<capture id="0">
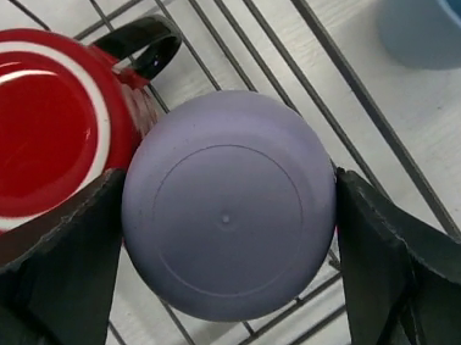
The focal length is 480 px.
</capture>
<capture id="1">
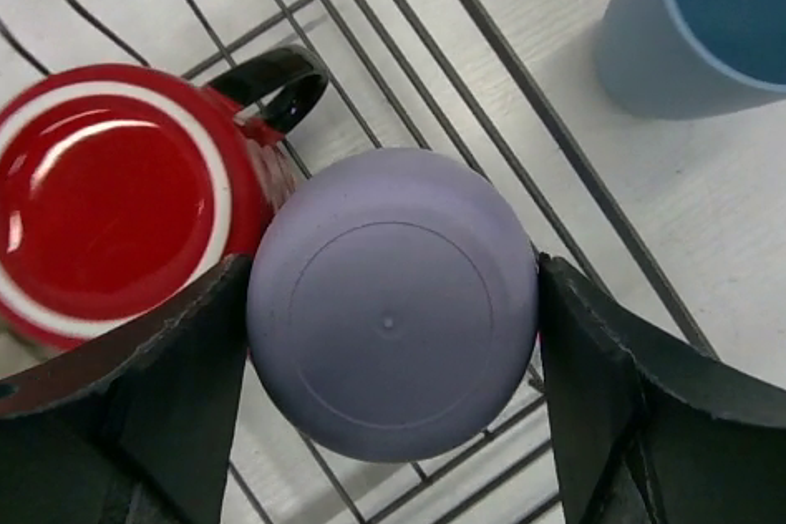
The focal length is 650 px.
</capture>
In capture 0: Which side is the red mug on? left
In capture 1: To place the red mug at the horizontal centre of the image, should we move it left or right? right
